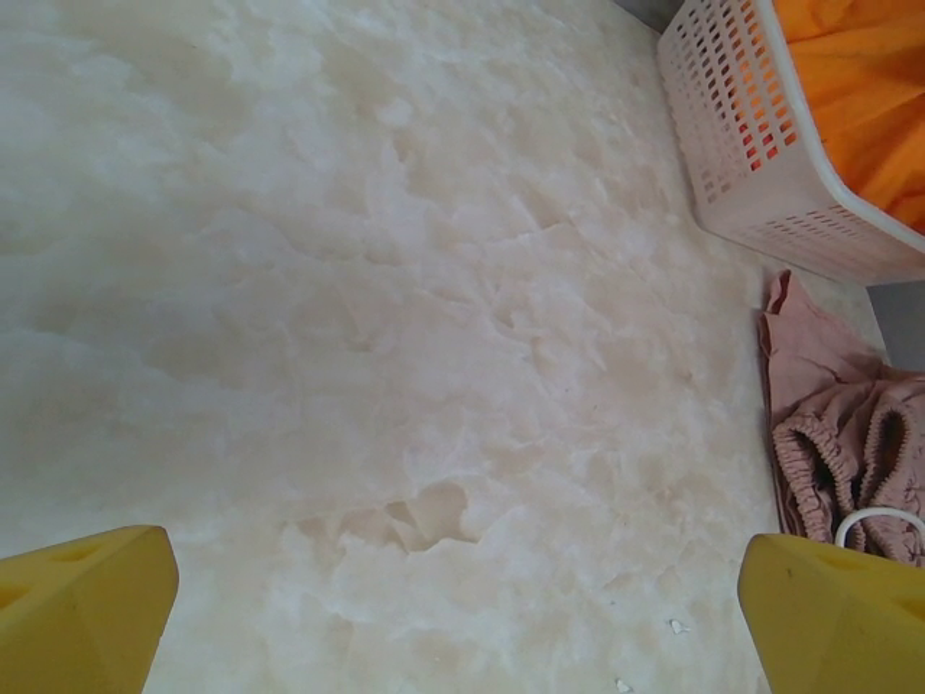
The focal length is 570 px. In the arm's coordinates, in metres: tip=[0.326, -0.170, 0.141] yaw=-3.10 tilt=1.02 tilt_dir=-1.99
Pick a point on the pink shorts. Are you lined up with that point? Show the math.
Pink shorts: at (846, 448)
Going straight down, the gripper lands at: (234, 579)
Error right in the picture: about 0.402 m
Error up in the picture: about 0.095 m
Picture right, in the arm's axes = (cos(yaw), sin(yaw)) = (cos(-3.10), sin(-3.10)) = (-0.999, -0.042)
Picture up, in the arm's axes = (-sin(yaw), cos(yaw)) = (0.042, -0.999)
Move = error right * picture right + error up * picture up = 0.402 * (-0.999, -0.042) + 0.095 * (0.042, -0.999) = (-0.398, -0.112) m
Goal = tip + move = (0.326, -0.170) + (-0.398, -0.112) = (-0.072, -0.282) m
Distance to move = sqrt((-0.398)^2 + (-0.112)^2) = 0.413 m
Lined up (within 0.02 m)? 0.413 >= 0.02, so no
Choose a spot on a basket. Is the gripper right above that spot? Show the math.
Basket: at (737, 159)
Going straight down, the gripper lands at: (234, 579)
Error right in the picture: about 0.289 m
Error up in the picture: about 0.285 m
Picture right, in the arm's axes = (cos(yaw), sin(yaw)) = (cos(-3.10), sin(-3.10)) = (-0.999, -0.042)
Picture up, in the arm's axes = (-sin(yaw), cos(yaw)) = (0.042, -0.999)
Move = error right * picture right + error up * picture up = 0.289 * (-0.999, -0.042) + 0.285 * (0.042, -0.999) = (-0.277, -0.297) m
Goal = tip + move = (0.326, -0.170) + (-0.277, -0.297) = (0.049, -0.467) m
Distance to move = sqrt((-0.277)^2 + (-0.297)^2) = 0.406 m
Lined up (within 0.02 m)? 0.406 >= 0.02, so no
